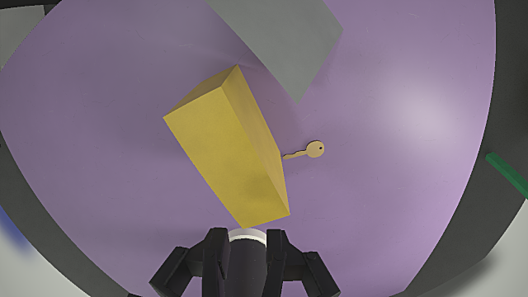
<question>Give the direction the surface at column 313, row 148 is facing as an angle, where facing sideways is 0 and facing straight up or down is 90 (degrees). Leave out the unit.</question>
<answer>90</answer>
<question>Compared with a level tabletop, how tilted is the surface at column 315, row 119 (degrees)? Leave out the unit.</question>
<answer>0</answer>
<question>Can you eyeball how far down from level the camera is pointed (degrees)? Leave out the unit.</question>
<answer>60</answer>
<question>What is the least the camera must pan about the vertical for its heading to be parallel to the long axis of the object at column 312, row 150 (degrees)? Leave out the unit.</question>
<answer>67</answer>
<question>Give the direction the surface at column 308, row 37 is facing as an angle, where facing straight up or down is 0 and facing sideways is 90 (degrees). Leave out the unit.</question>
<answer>50</answer>
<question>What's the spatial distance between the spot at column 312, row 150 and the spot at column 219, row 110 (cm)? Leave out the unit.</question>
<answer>17.8</answer>
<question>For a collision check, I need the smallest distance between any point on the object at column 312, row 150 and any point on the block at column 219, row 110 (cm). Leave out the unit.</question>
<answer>0.8</answer>
